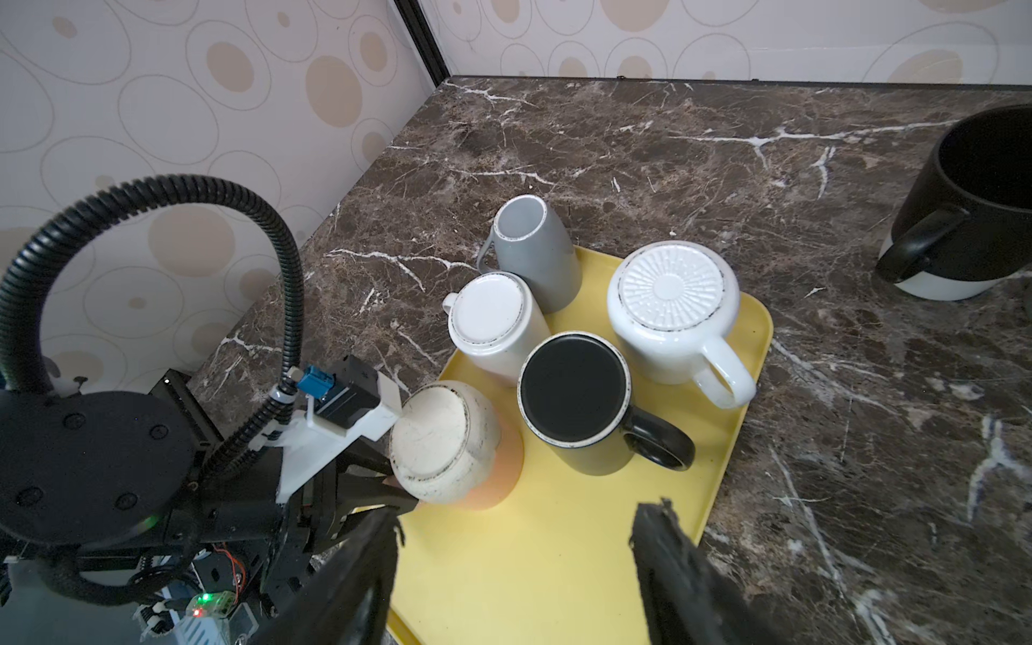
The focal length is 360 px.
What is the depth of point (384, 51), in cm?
69.8
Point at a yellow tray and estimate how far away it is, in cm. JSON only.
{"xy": [521, 572], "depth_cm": 29.2}
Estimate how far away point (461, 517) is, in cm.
32.8
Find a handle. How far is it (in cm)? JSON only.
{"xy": [653, 437], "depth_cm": 23.1}
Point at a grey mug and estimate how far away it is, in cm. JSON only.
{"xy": [528, 236], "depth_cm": 31.8}
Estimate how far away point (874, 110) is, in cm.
38.6
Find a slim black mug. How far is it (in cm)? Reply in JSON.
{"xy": [578, 413], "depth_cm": 24.1}
